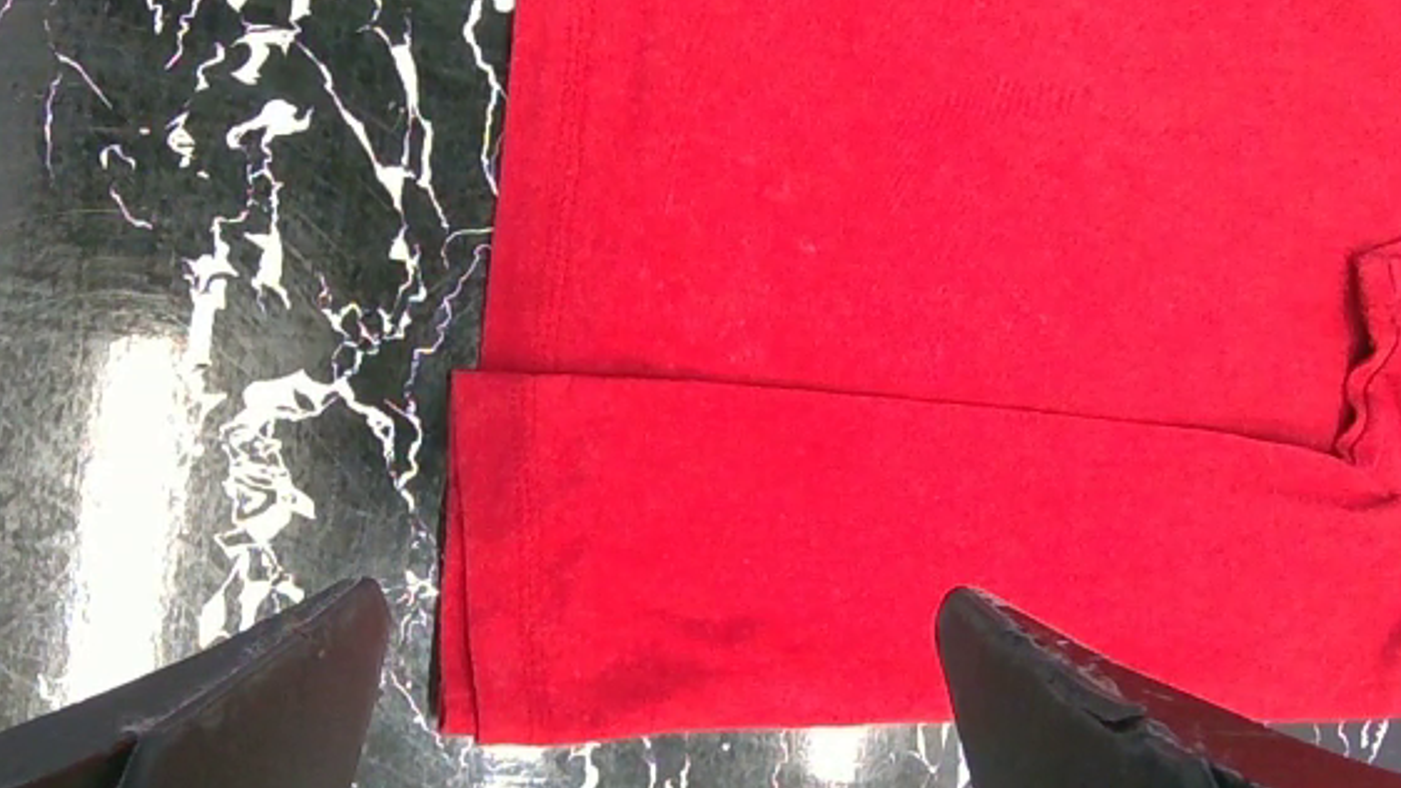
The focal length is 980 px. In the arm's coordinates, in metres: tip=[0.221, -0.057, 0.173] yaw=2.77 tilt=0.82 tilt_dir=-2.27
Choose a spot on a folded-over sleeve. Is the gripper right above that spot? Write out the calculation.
Folded-over sleeve: at (684, 554)
Spot straight below the gripper: (496, 492)
Gap right in the image ~ 0.061 m
Gap up in the image ~ -0.022 m
Image right, in the arm's axes = (cos(yaw), sin(yaw)) = (cos(2.77), sin(2.77)) = (-0.932, 0.363)
Image up, in the arm's axes = (-sin(yaw), cos(yaw)) = (-0.363, -0.932)
Move = gap right * image right + gap up * image up = 0.061 * (-0.932, 0.363) + (-0.022) * (-0.363, -0.932) = (-0.049, 0.043) m
Goal = tip + move = (0.221, -0.057) + (-0.049, 0.043) = (0.172, -0.014) m
Length of the move = sqrt((-0.049)**2 + 0.043**2) = 0.065 m
Lined up (within 0.02 m)? 0.065 >= 0.02, so no
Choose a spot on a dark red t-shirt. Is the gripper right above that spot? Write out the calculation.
Dark red t-shirt: at (978, 230)
Spot straight below the gripper: (496, 492)
Gap right in the image ~ 0.170 m
Gap up in the image ~ 0.090 m
Image right, in the arm's axes = (cos(yaw), sin(yaw)) = (cos(2.77), sin(2.77)) = (-0.932, 0.363)
Image up, in the arm's axes = (-sin(yaw), cos(yaw)) = (-0.363, -0.932)
Move = gap right * image right + gap up * image up = 0.170 * (-0.932, 0.363) + 0.090 * (-0.363, -0.932) = (-0.191, -0.022) m
Goal = tip + move = (0.221, -0.057) + (-0.191, -0.022) = (0.030, -0.079) m
Length of the move = sqrt((-0.191)**2 + (-0.022)**2) = 0.192 m
Lined up (within 0.02 m)? 0.192 >= 0.02, so no
